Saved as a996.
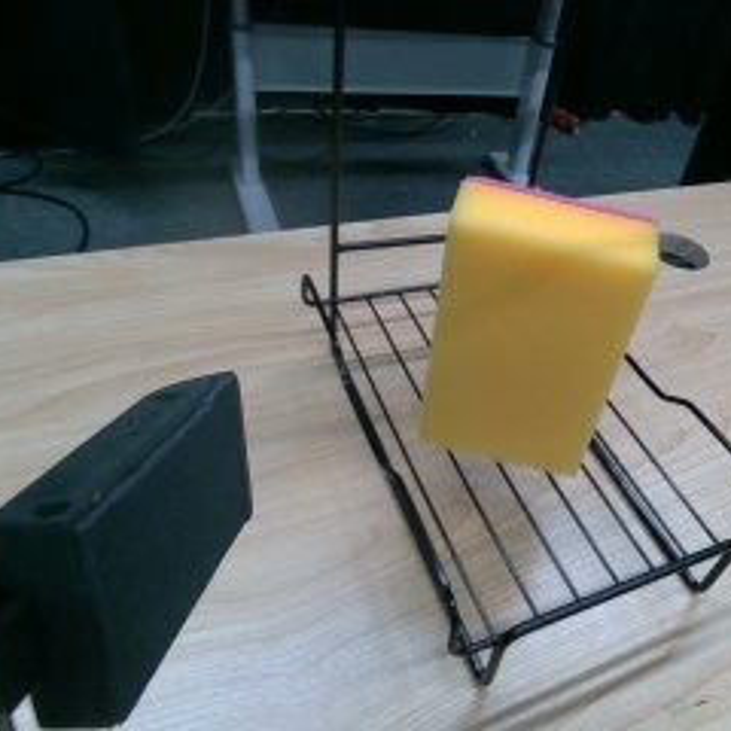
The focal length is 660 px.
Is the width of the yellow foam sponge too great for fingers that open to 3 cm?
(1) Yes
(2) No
1
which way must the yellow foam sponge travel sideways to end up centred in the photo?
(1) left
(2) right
1
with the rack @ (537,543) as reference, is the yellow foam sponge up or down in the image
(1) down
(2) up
2
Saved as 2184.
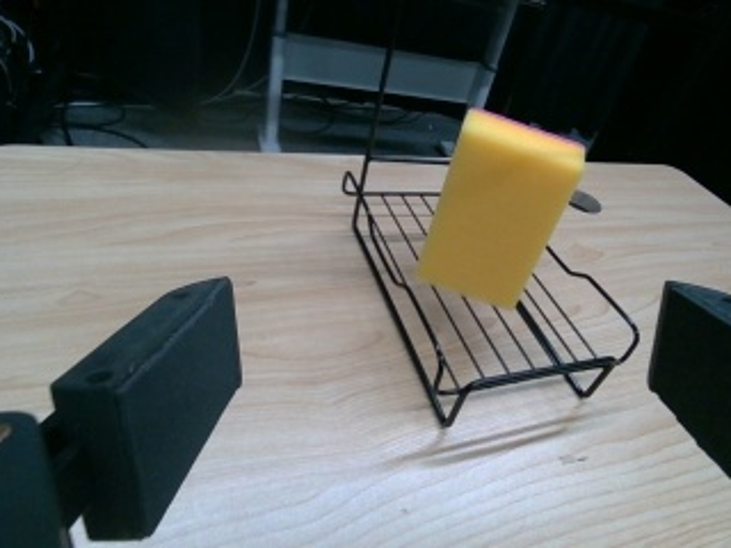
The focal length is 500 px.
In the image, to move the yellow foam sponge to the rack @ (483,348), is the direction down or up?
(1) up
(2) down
2
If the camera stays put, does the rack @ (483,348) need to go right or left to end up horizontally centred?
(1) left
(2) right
1
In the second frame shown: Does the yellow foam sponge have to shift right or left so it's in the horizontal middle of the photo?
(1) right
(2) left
2
